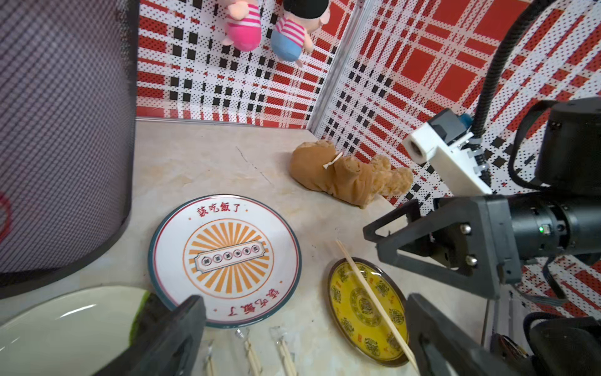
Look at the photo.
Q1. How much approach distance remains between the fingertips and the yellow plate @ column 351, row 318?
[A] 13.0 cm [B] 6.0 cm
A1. A

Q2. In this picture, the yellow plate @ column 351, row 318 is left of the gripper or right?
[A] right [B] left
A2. A

